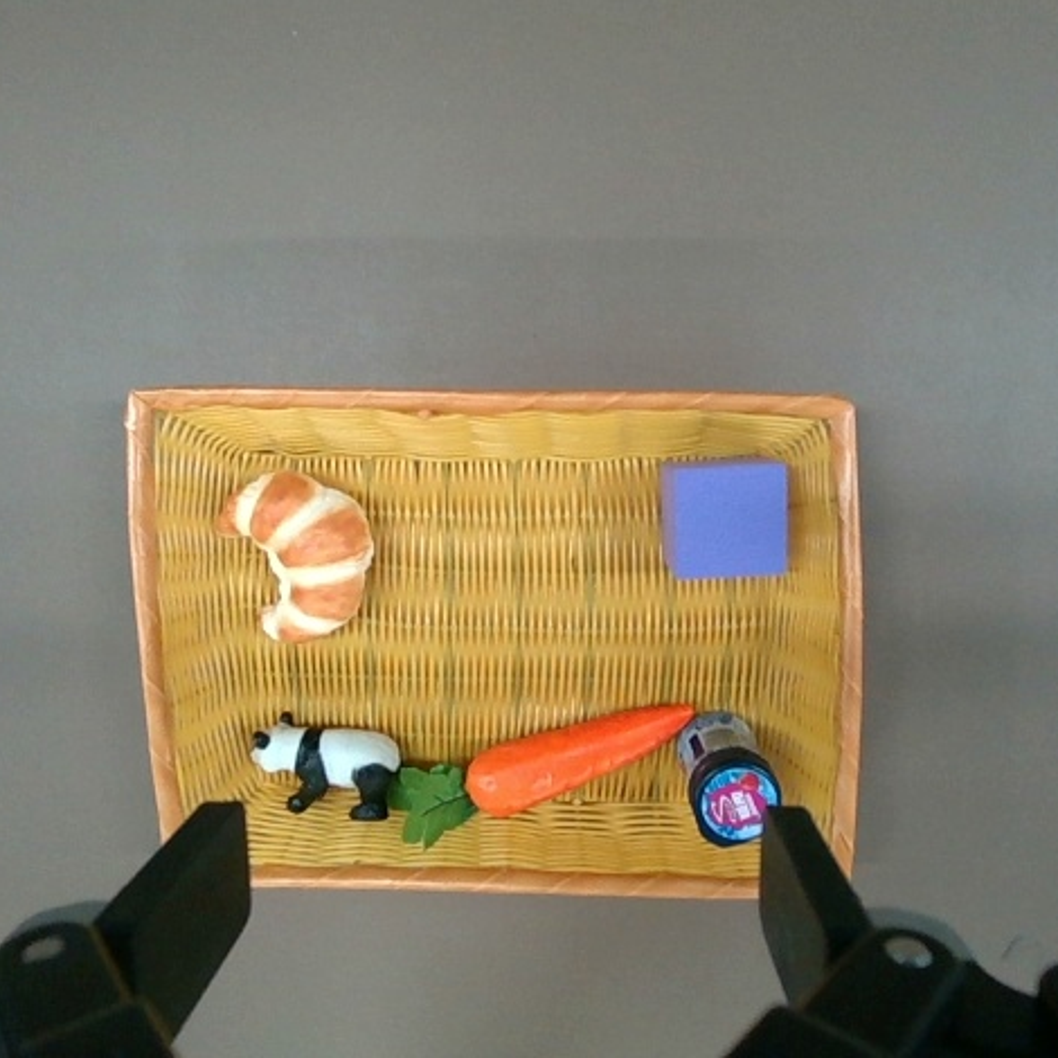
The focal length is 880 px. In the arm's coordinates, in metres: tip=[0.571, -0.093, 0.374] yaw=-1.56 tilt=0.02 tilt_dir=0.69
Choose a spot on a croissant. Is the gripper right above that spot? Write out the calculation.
Croissant: at (309, 527)
Going straight down, the gripper lands at: (550, 584)
Offset right in the image: about -0.133 m
Offset up in the image: about 0.040 m
Image right, in the arm's axes = (cos(yaw), sin(yaw)) = (cos(-1.56), sin(-1.56)) = (0.011, -1.000)
Image up, in the arm's axes = (-sin(yaw), cos(yaw)) = (1.000, 0.011)
Move = offset right * image right + offset up * image up = -0.133 * (0.011, -1.000) + 0.040 * (1.000, 0.011) = (0.039, 0.133) m
Goal = tip + move = (0.571, -0.093) + (0.039, 0.133) = (0.610, 0.040) m
Length of the move = sqrt(0.039^2 + 0.133^2) = 0.139 m
Lined up (within 0.02 m)? 0.139 >= 0.02, so no
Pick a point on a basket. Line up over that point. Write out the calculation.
Basket: at (523, 608)
Going straight down, the gripper lands at: (550, 584)
Offset right in the image: about -0.017 m
Offset up in the image: about -0.015 m
Image right, in the arm's axes = (cos(yaw), sin(yaw)) = (cos(-1.56), sin(-1.56)) = (0.011, -1.000)
Image up, in the arm's axes = (-sin(yaw), cos(yaw)) = (1.000, 0.011)
Move = offset right * image right + offset up * image up = -0.017 * (0.011, -1.000) + (-0.015) * (1.000, 0.011) = (-0.015, 0.017) m
Goal = tip + move = (0.571, -0.093) + (-0.015, 0.017) = (0.556, -0.076) m
Length of the move = sqrt((-0.015)^2 + 0.017^2) = 0.023 m
Lined up before moving (within 0.02 m)? 0.023 >= 0.02, so no
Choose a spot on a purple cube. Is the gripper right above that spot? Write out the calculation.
Purple cube: at (723, 507)
Going straight down, the gripper lands at: (550, 584)
Offset right in the image: about 0.096 m
Offset up in the image: about 0.049 m
Image right, in the arm's axes = (cos(yaw), sin(yaw)) = (cos(-1.56), sin(-1.56)) = (0.011, -1.000)
Image up, in the arm's axes = (-sin(yaw), cos(yaw)) = (1.000, 0.011)
Move = offset right * image right + offset up * image up = 0.096 * (0.011, -1.000) + 0.049 * (1.000, 0.011) = (0.050, -0.095) m
Goal = tip + move = (0.571, -0.093) + (0.050, -0.095) = (0.621, -0.188) m
Length of the move = sqrt(0.050^2 + (-0.095)^2) = 0.107 m
Lined up (within 0.02 m)? 0.107 >= 0.02, so no
